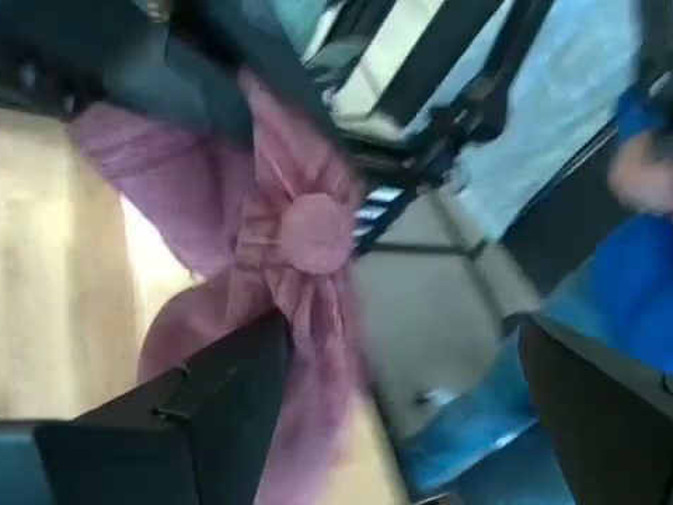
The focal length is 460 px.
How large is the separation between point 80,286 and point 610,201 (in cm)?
203.9

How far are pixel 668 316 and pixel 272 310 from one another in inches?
26.99

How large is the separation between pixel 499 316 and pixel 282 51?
214.3 centimetres

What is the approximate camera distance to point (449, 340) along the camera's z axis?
1798 mm

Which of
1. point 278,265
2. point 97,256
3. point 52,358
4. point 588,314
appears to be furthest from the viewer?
point 588,314

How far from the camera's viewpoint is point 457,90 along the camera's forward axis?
602 millimetres

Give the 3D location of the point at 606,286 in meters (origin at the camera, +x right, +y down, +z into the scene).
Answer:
(0.426, 0.054, 0.679)

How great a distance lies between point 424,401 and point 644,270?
3.379 feet

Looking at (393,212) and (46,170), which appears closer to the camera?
(46,170)

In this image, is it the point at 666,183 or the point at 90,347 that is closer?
the point at 90,347

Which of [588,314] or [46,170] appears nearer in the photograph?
[46,170]

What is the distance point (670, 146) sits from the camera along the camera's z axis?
0.444 m

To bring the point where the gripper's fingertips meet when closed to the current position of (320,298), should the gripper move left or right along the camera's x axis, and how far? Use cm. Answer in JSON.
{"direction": "left", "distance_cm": 2.3}

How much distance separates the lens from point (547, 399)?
9.0 cm

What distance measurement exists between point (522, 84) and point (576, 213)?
674 mm

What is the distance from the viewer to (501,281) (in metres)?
2.269

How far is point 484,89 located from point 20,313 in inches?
21.41

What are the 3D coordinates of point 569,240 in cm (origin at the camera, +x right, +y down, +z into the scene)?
(108.1, -5.6, 201.1)

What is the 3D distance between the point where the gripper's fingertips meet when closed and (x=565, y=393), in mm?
35

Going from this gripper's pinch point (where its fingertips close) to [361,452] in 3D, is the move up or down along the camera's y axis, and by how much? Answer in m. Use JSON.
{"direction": "down", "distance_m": 0.149}

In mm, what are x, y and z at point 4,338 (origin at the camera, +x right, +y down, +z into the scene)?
(-214, 56, 311)

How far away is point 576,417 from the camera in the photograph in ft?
0.263

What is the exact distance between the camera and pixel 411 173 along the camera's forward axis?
666 mm

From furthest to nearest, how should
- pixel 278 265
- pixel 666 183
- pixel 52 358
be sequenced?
pixel 666 183 → pixel 52 358 → pixel 278 265

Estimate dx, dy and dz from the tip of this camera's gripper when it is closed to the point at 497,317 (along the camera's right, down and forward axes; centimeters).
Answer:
(73.0, 28.3, 194.6)

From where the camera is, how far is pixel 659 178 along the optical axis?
0.483 metres

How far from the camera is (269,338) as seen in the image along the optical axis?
3.55 inches
